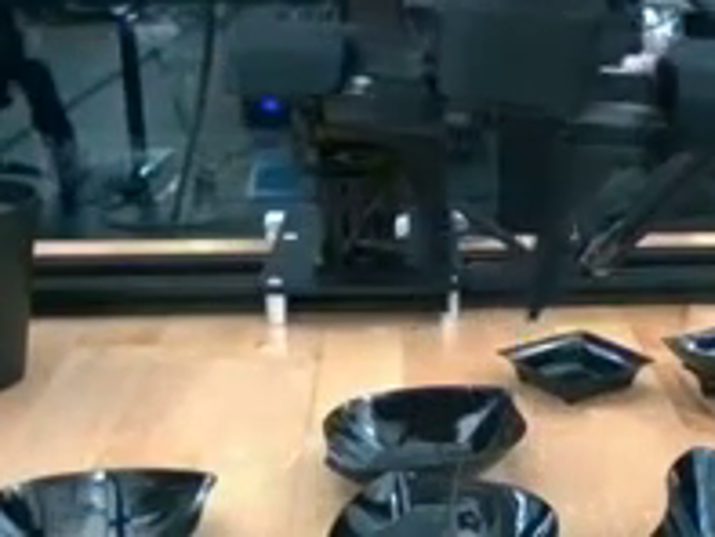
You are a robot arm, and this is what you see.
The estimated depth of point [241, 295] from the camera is 795mm.
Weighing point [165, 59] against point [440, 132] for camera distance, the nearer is point [440, 132].
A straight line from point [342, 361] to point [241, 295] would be 125mm long.
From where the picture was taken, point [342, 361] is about 695mm away.
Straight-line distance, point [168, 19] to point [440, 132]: 2986mm.
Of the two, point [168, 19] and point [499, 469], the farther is point [168, 19].
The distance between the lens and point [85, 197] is 3405mm.
